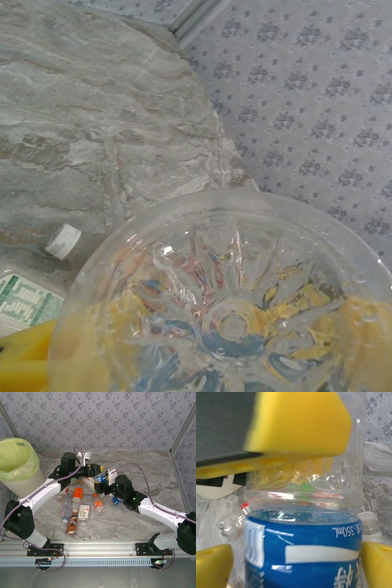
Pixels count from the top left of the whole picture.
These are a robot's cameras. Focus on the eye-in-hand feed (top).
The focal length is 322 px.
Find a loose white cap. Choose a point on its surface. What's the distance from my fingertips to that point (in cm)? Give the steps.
Where the fingertips would meet: at (239, 316), depth ≈ 9.3 cm
Loose white cap: at (62, 240), depth ≈ 28.5 cm
Ahead = object depth − fingertip depth = 28.5 − 9.3 = 19.2 cm
Right of the fingertips ≈ -15.6 cm
Down from the fingertips ≈ 0.4 cm
Total distance = √(ahead² + right² + down²) = √(19.2² + (-15.6)² + 0.4²) = 24.7 cm
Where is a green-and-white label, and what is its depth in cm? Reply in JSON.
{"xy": [14, 298], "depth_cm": 22.7}
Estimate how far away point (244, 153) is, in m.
0.753
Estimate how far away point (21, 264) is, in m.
0.292
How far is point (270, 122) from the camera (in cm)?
70.4
